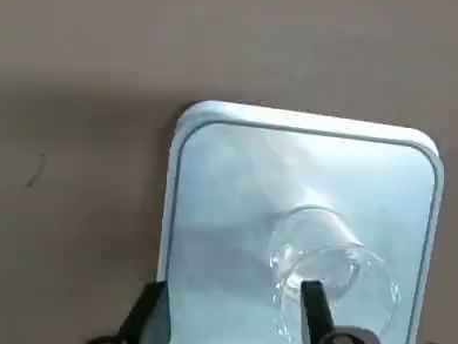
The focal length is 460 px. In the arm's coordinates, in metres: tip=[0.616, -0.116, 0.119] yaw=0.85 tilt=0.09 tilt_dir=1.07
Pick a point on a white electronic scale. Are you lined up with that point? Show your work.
White electronic scale: at (193, 242)
Where the gripper would land: (232, 232)
Error right in the image ≈ -0.019 m
Error up in the image ≈ -0.005 m
Image right, in the arm's axes = (cos(yaw), sin(yaw)) = (cos(0.85), sin(0.85)) = (0.660, 0.751)
Image up, in the arm's axes = (-sin(yaw), cos(yaw)) = (-0.751, 0.660)
Move = error right × image right + error up × image up = -0.019 × (0.660, 0.751) + (-0.005) × (-0.751, 0.660) = (-0.009, -0.018) m
New position = tip + move = (0.616, -0.116) + (-0.009, -0.018) = (0.607, -0.134) m
Length of the move = √((-0.009)² + (-0.018)²) = 0.02012 m
Lined up (within 0.02 m)? 0.02012 ≥ 0.02, so no
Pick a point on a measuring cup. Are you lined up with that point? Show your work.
Measuring cup: at (337, 267)
Where the gripper would land: (232, 232)
Error right in the image ≈ 0.048 m
Error up in the image ≈ -0.009 m
Image right, in the arm's axes = (cos(yaw), sin(yaw)) = (cos(0.85), sin(0.85)) = (0.660, 0.751)
Image up, in the arm's axes = (-sin(yaw), cos(yaw)) = (-0.751, 0.660)
Move = error right × image right + error up × image up = 0.048 × (0.660, 0.751) + (-0.009) × (-0.751, 0.660) = (0.038, 0.030) m
New position = tip + move = (0.616, -0.116) + (0.038, 0.030) = (0.654, -0.086) m
Length of the move = √(0.038² + 0.030²) = 0.048 m
Lined up (within 0.02 m)? 0.048 ≥ 0.02, so no
